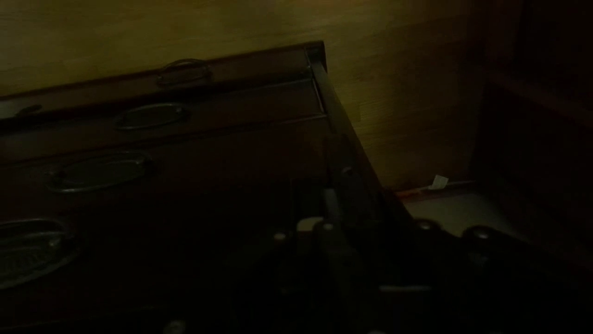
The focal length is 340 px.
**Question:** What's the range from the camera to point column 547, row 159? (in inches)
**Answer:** 28.3 in.

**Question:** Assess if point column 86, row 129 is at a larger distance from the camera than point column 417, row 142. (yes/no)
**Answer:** No.

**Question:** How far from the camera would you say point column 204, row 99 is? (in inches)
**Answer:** 20.8 in.

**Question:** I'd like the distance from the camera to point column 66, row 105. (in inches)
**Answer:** 22.5 in.

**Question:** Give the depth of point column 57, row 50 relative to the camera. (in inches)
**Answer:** 33.1 in.

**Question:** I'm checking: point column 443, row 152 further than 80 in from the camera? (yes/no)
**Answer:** No.

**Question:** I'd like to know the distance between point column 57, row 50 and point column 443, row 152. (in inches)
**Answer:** 42.3 in.

